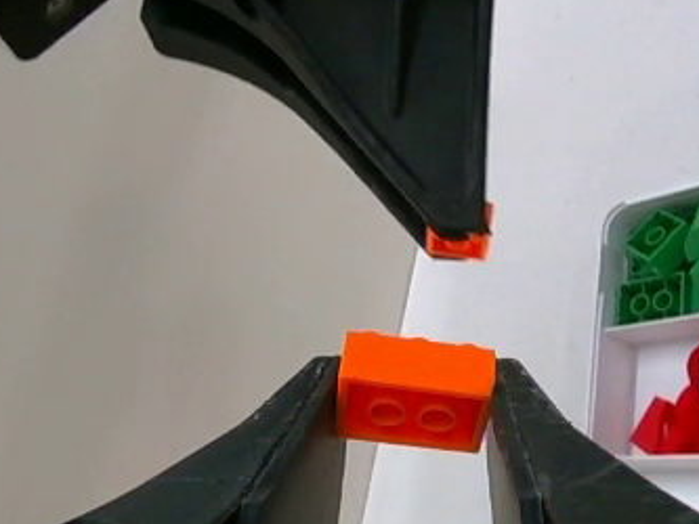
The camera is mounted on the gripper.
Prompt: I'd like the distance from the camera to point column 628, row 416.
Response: 0.490 m

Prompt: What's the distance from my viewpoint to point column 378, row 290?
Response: 0.736 m

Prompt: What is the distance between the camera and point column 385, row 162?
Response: 0.204 m

